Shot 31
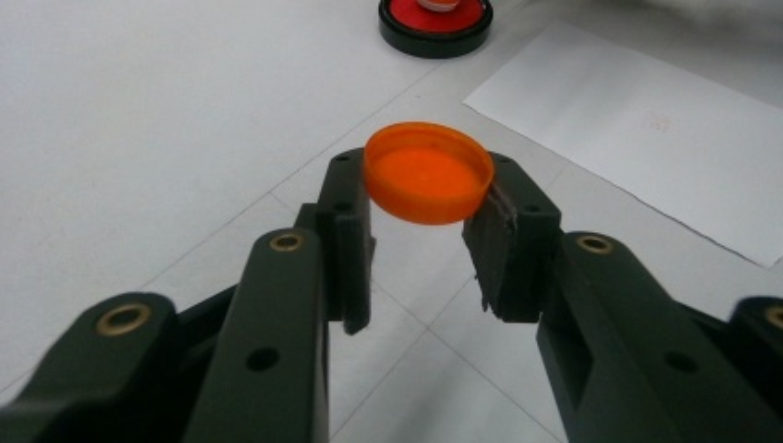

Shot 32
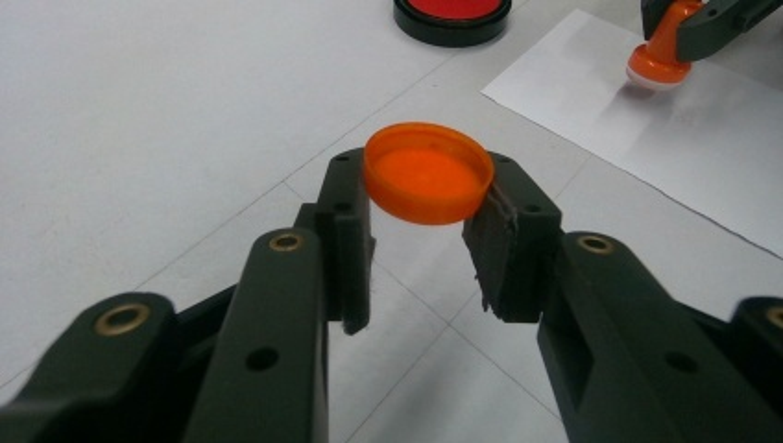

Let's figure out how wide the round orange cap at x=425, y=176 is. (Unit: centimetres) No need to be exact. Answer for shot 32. 3
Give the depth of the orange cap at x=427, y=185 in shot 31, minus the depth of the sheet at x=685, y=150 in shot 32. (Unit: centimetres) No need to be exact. -8
